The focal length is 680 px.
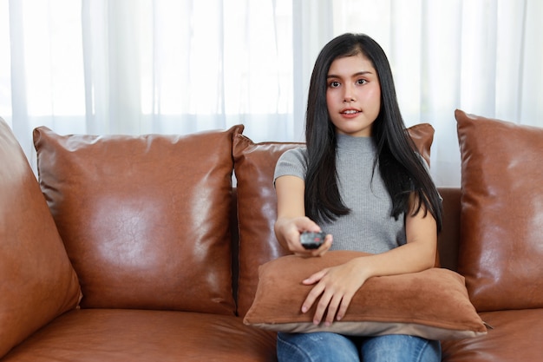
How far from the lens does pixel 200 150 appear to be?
1846 mm

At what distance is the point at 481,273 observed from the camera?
1.74m

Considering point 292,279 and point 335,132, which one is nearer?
point 292,279

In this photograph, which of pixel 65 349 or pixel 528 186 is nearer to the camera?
pixel 65 349

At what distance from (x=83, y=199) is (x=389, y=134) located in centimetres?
82

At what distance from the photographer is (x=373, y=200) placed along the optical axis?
162 cm

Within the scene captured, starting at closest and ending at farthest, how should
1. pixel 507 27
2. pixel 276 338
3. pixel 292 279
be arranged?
pixel 292 279 < pixel 276 338 < pixel 507 27

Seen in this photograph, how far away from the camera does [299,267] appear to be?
1.35 metres

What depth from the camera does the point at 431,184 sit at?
1634 mm

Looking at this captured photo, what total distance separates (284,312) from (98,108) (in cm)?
129

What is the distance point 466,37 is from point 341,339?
4.18 feet

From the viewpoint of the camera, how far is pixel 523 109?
2.21m

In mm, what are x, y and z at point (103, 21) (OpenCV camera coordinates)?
(-571, -543, 2297)

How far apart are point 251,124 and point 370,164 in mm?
700

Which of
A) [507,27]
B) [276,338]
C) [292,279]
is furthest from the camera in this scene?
[507,27]

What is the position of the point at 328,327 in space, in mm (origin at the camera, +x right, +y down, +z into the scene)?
(111, 286, 1317)

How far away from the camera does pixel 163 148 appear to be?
1.86 metres

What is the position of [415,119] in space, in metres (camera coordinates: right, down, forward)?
(0.47, -0.20, 2.23)

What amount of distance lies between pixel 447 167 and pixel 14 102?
58.4 inches

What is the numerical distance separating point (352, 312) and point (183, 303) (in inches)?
23.7

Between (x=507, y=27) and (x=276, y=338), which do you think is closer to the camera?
(x=276, y=338)

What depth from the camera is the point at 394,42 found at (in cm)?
221

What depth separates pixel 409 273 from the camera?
1.43 meters
